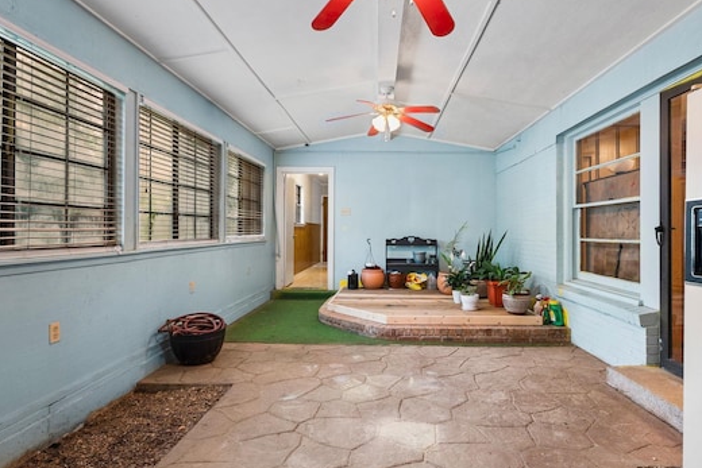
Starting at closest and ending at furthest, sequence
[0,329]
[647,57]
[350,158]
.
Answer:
[0,329] < [647,57] < [350,158]

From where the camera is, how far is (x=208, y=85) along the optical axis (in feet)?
11.9

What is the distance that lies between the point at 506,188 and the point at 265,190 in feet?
12.2

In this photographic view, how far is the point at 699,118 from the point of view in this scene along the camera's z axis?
1.27 m

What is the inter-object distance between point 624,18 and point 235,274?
4.44 metres

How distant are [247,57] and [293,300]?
12.1 feet

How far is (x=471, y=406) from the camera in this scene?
2249 millimetres

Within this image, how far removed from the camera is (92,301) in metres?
2.44

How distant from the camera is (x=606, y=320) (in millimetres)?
2912

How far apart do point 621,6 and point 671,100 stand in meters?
0.78

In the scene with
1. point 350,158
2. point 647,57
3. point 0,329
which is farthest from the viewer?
point 350,158

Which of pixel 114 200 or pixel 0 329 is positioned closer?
pixel 0 329

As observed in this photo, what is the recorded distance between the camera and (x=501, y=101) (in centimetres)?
393

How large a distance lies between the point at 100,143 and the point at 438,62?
9.12 ft

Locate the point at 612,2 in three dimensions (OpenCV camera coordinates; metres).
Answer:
(1.61, -1.43, 2.13)

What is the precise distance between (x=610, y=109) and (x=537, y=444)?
2.82 metres

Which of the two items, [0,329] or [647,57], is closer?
[0,329]

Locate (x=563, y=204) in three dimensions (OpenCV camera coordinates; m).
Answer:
(2.34, -0.32, 3.77)

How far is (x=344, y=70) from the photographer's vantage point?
11.7 ft

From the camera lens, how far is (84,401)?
2326 mm

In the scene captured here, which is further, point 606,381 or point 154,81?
point 154,81

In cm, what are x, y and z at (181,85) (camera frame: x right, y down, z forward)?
(-151, -133, 347)

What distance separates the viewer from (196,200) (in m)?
3.95
